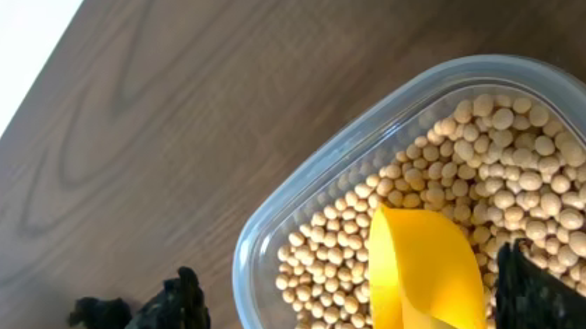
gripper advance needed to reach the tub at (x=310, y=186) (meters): 0.08
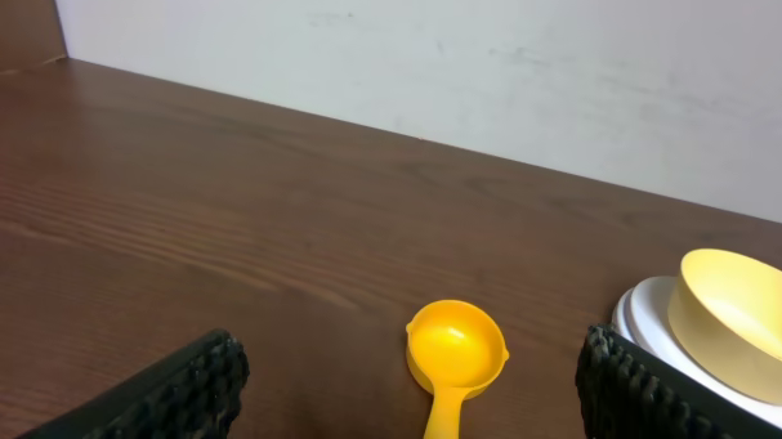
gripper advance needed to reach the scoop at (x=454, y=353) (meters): 0.15
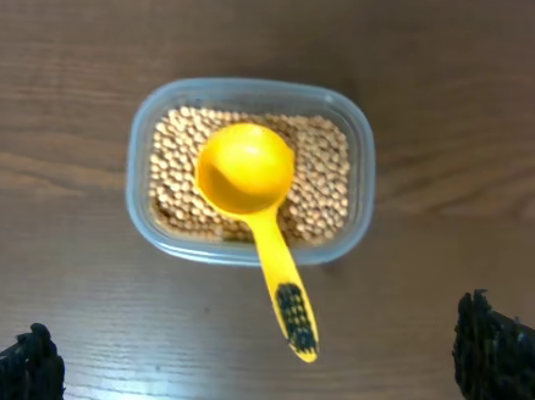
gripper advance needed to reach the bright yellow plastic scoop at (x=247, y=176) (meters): 0.18
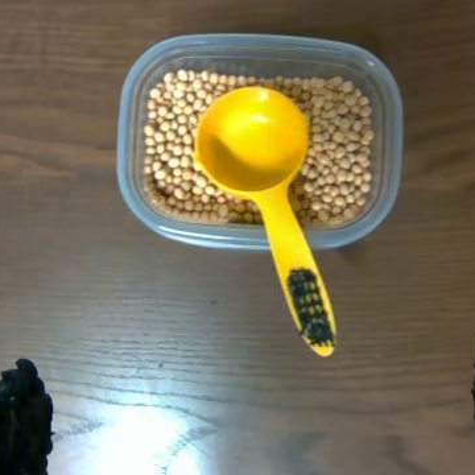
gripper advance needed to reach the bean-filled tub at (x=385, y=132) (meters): 0.18
